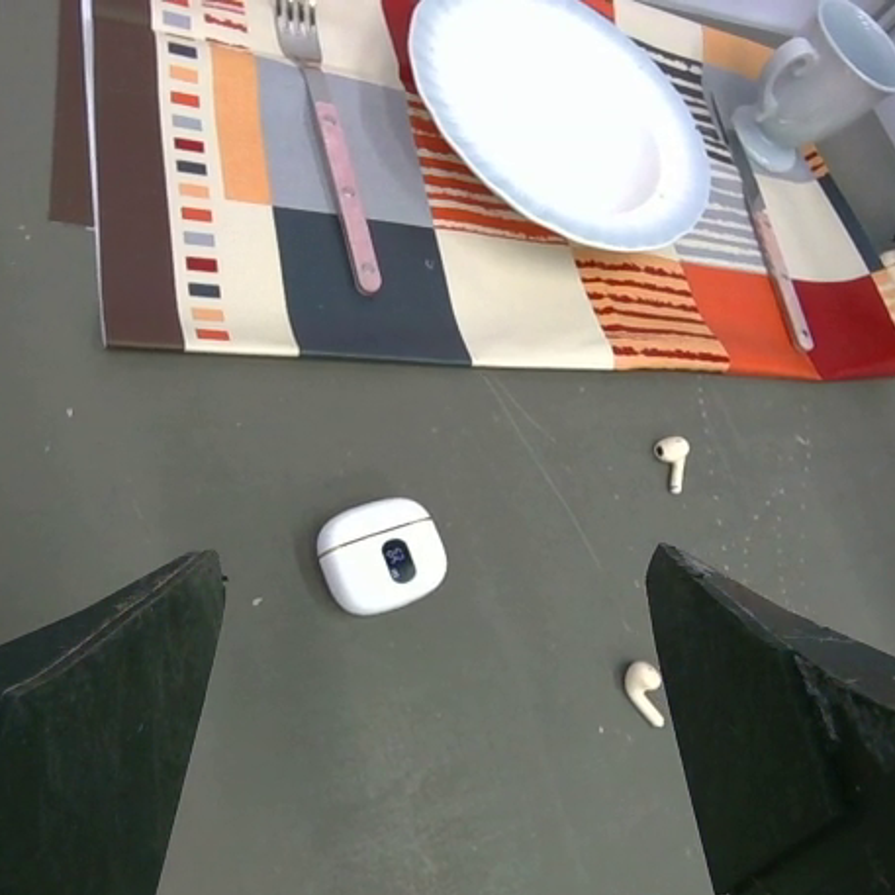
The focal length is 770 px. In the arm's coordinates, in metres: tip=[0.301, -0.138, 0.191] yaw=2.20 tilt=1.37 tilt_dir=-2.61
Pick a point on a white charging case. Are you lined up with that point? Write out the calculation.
White charging case: pixel (380, 549)
Going straight down, the gripper lands at: (247, 713)
Offset right in the picture ≈ 0.041 m
Offset up in the picture ≈ 0.064 m
Picture right, in the arm's axes = (cos(yaw), sin(yaw)) = (cos(2.20), sin(2.20)) = (-0.589, 0.808)
Picture up, in the arm's axes = (-sin(yaw), cos(yaw)) = (-0.808, -0.589)
Move = offset right × picture right + offset up × picture up = 0.041 × (-0.589, 0.808) + 0.064 × (-0.808, -0.589) = (-0.076, -0.005) m
Goal = tip + move = (0.301, -0.138) + (-0.076, -0.005) = (0.225, -0.143) m
Distance to move = √((-0.076)² + (-0.005)²) = 0.076 m
Lined up (within 0.02 m)? 0.076 ≥ 0.02, so no
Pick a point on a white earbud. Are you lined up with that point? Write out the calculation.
White earbud: pixel (641, 676)
Going straight down, the gripper lands at: (247, 713)
Offset right in the picture ≈ 0.181 m
Offset up in the picture ≈ 0.029 m
Picture right, in the arm's axes = (cos(yaw), sin(yaw)) = (cos(2.20), sin(2.20)) = (-0.589, 0.808)
Picture up, in the arm's axes = (-sin(yaw), cos(yaw)) = (-0.808, -0.589)
Move = offset right × picture right + offset up × picture up = 0.181 × (-0.589, 0.808) + 0.029 × (-0.808, -0.589) = (-0.130, 0.129) m
Goal = tip + move = (0.301, -0.138) + (-0.130, 0.129) = (0.171, -0.009) m
Distance to move = √((-0.130)² + 0.129²) = 0.183 m
Lined up (within 0.02 m)? 0.183 ≥ 0.02, so no
